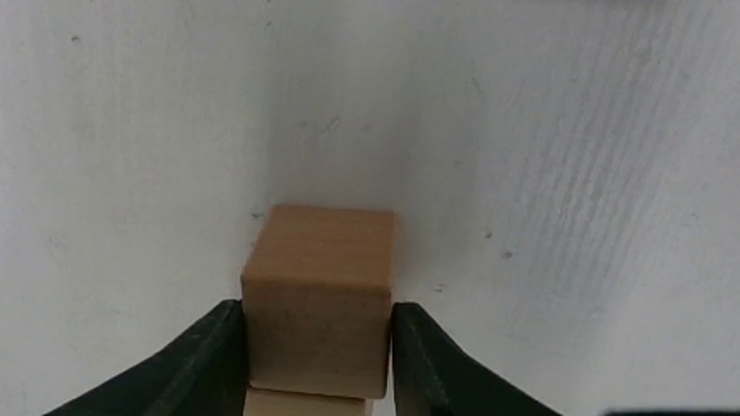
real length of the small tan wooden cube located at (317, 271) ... 4.1 cm
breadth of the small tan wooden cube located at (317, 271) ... 2.9 cm
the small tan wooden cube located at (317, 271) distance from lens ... 13.3 cm
